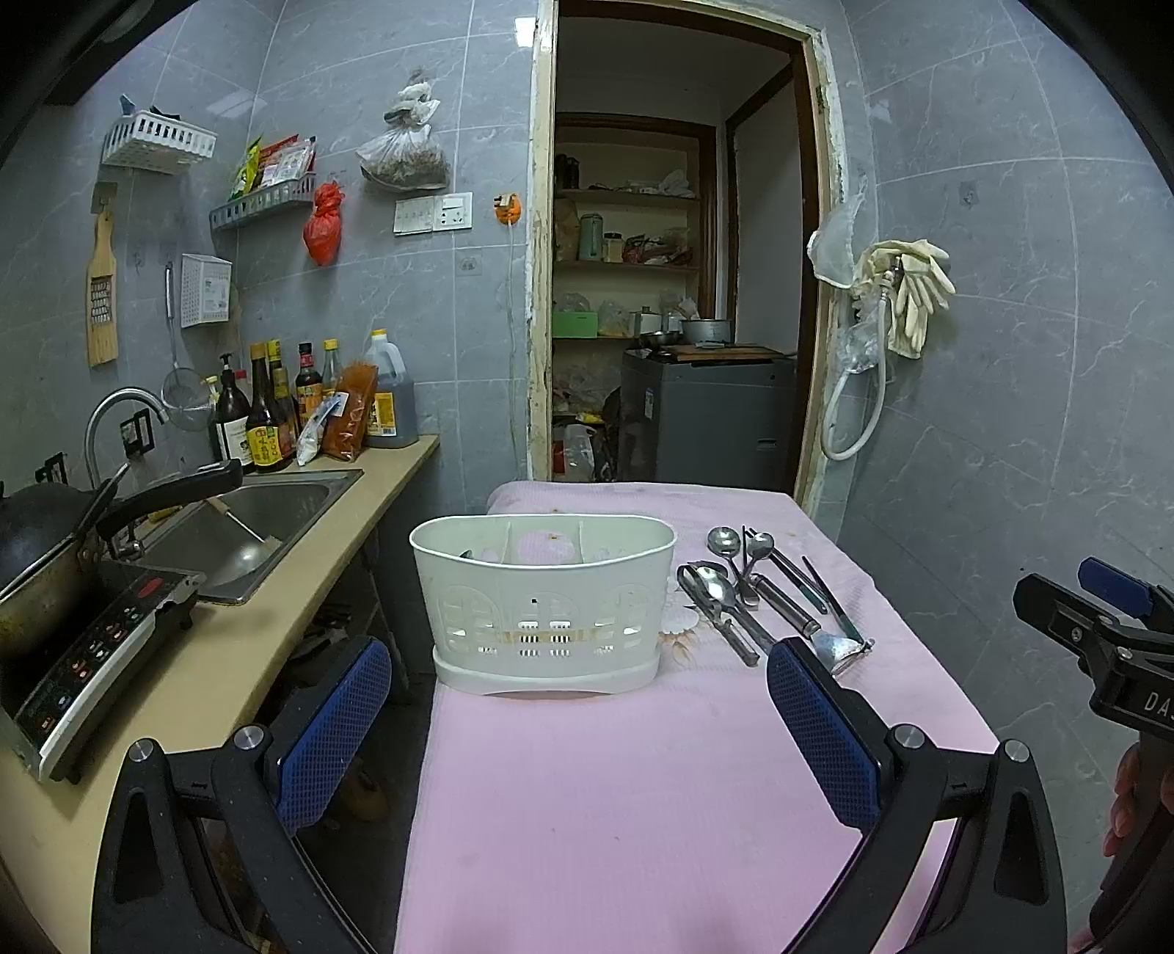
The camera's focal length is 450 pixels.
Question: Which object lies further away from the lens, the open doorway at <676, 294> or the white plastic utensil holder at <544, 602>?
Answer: open doorway

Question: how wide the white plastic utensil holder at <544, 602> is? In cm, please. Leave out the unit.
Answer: 17

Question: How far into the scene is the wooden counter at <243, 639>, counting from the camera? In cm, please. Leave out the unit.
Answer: 34

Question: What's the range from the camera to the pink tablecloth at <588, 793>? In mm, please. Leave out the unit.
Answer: 256

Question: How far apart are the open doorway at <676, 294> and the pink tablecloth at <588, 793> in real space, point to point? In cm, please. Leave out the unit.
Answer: 227

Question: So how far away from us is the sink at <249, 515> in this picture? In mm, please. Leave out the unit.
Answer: 708

